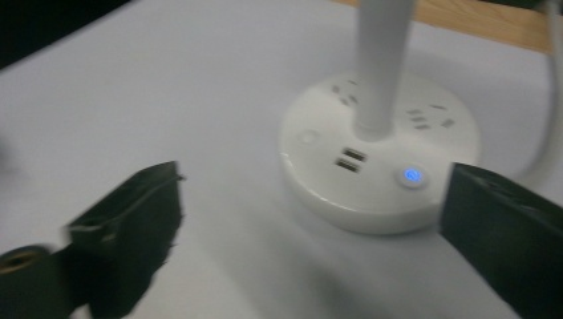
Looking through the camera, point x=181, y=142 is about 237 millimetres away.
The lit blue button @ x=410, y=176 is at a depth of 151 millimetres.
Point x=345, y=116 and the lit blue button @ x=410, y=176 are 55 millimetres apart.
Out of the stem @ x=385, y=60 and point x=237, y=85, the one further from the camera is point x=237, y=85.
